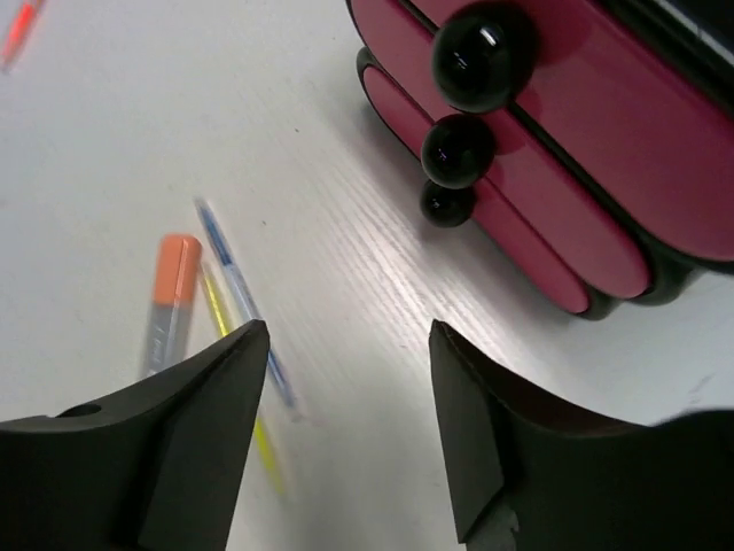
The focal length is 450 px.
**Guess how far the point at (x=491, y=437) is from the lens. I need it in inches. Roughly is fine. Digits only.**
3

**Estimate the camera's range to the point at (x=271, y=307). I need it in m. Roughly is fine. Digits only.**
0.28

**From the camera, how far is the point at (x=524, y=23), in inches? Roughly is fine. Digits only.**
5

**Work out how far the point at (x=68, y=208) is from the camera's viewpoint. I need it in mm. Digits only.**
304

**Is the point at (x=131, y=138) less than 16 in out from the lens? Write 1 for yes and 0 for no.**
1

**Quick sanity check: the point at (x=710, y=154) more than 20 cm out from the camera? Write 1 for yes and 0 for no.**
0

